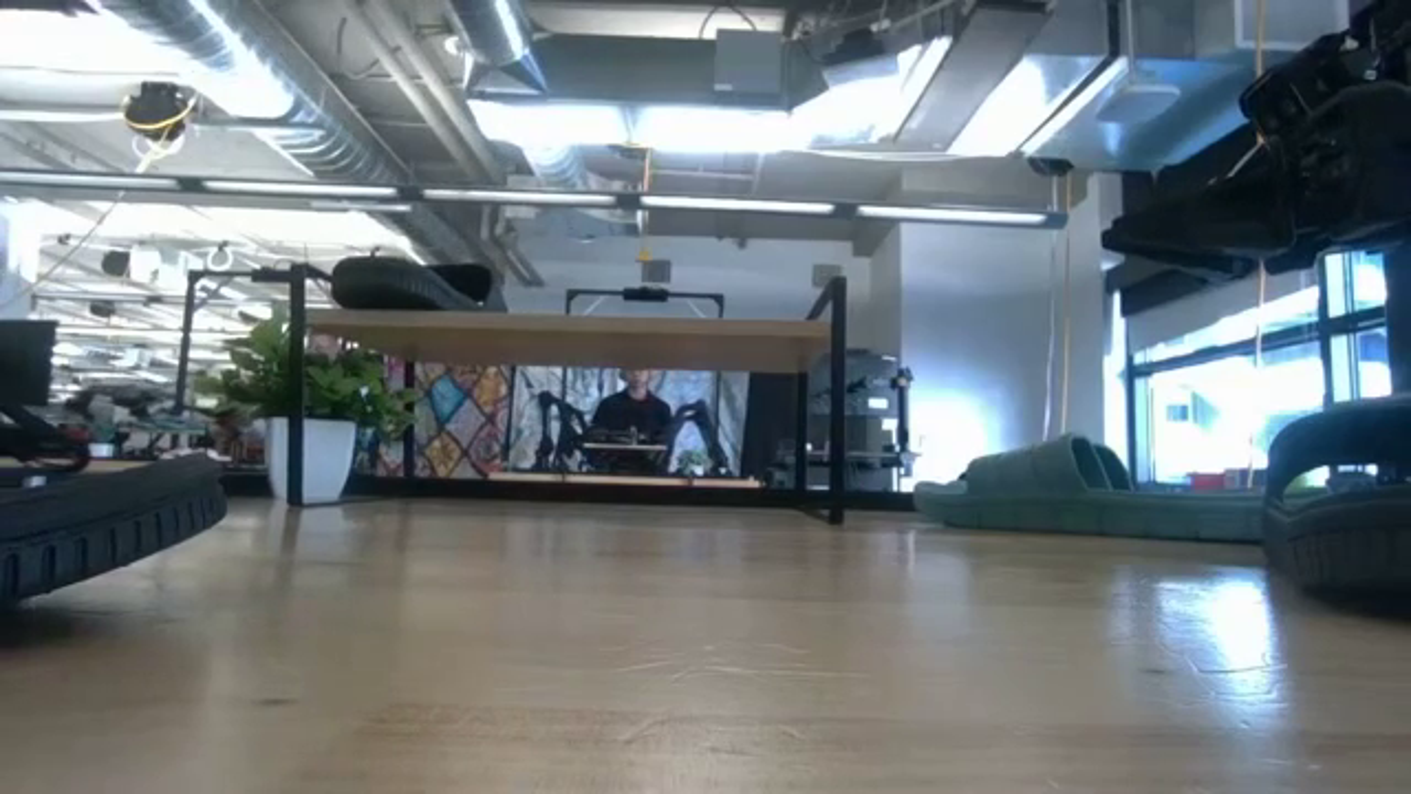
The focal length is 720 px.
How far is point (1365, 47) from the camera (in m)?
0.355
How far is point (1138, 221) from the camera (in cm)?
39.9
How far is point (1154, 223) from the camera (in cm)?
39.5
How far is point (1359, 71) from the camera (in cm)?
35.5
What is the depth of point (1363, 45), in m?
0.355
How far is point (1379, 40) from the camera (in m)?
0.354
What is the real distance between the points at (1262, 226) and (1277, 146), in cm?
3.9
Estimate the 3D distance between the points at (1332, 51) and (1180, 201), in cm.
9.2
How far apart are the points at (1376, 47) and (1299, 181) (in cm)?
7.5
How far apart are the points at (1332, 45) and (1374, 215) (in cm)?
11.0
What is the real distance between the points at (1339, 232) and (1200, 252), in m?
0.093
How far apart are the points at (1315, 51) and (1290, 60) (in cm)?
1.0
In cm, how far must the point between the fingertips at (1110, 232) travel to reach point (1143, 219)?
2.3
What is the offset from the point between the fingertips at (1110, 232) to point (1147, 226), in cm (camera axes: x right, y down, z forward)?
0.8, 0.2, -2.3
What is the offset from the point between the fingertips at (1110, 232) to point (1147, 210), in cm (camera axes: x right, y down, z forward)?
0.8, -0.7, -2.3
